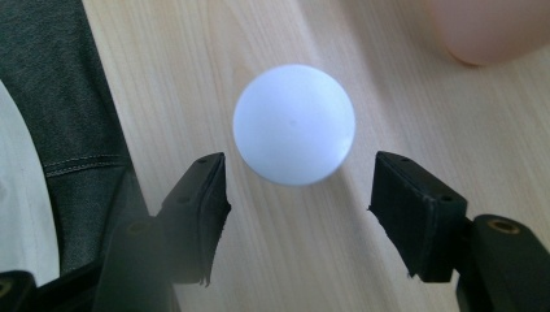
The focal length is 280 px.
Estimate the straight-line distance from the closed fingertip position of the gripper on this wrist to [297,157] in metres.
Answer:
0.020

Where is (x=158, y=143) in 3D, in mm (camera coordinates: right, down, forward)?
(-63, -7, 153)

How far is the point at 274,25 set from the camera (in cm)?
14.9

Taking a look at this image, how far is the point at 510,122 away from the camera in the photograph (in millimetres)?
138

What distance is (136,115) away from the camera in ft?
0.505

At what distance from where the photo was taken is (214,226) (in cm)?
8.7

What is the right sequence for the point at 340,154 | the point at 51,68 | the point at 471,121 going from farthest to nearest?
1. the point at 51,68
2. the point at 471,121
3. the point at 340,154

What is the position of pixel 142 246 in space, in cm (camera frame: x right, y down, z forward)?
(-2.8, 1.9, 6.0)

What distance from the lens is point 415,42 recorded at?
14.2cm

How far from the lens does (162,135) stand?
15.3cm

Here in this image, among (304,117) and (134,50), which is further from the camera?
(134,50)

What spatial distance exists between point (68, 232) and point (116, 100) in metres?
0.133

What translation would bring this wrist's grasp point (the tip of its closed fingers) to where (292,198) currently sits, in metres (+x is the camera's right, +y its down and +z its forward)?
(0.001, 0.016, 0.035)

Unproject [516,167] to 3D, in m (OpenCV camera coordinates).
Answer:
(0.119, 0.006, 0.138)

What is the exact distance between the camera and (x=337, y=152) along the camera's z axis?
92 millimetres

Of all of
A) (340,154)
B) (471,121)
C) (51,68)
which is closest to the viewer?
(340,154)

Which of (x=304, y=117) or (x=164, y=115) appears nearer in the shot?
(x=304, y=117)

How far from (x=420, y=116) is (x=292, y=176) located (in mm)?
87

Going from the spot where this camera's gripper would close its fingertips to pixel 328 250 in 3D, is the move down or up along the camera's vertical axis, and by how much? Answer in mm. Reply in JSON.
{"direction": "down", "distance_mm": 42}

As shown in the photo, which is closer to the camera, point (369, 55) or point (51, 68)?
point (369, 55)

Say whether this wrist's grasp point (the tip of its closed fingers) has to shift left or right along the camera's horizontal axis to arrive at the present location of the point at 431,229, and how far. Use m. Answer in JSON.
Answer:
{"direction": "right", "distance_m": 0.030}

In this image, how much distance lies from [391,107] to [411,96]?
1.2cm

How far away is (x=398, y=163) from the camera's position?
3.52 inches

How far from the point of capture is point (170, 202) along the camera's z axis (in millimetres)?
72

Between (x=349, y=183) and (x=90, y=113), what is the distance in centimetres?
21.5

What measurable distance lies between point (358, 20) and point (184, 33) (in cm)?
9.3

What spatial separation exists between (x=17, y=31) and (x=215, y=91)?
189 mm
